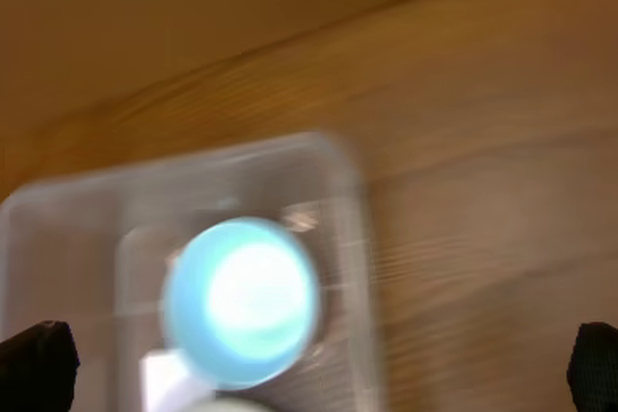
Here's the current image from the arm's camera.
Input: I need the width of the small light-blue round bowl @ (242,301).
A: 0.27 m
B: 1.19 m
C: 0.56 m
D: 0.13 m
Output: D
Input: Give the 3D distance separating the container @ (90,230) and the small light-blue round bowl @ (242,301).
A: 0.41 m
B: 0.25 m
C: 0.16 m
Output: C
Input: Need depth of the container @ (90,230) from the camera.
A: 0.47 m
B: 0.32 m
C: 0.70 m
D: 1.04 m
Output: A
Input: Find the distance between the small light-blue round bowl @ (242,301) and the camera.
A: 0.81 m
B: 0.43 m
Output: B
